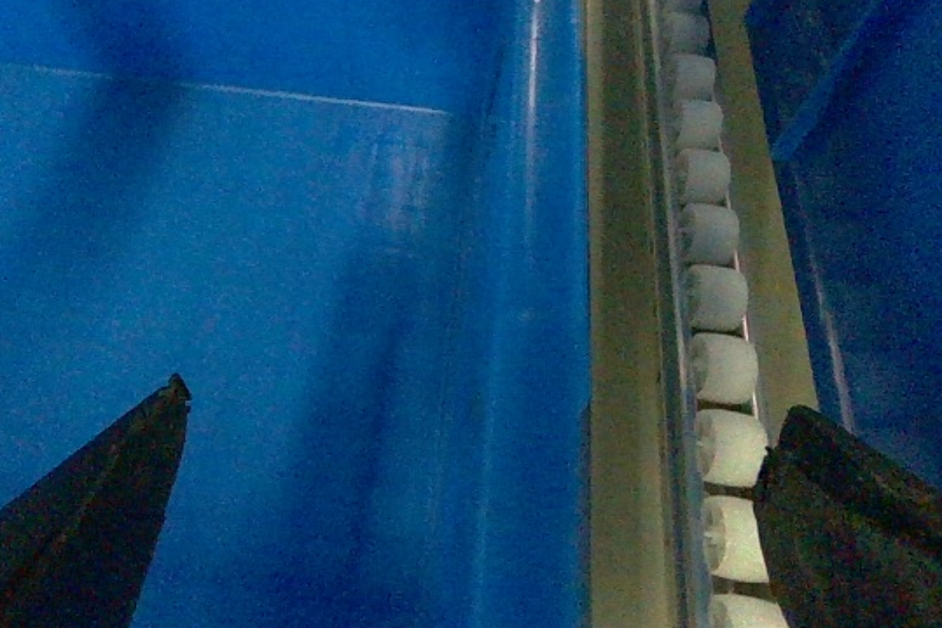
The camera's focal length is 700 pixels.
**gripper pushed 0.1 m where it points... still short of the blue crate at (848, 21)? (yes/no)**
yes

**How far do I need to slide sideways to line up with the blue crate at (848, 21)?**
0.192 m right

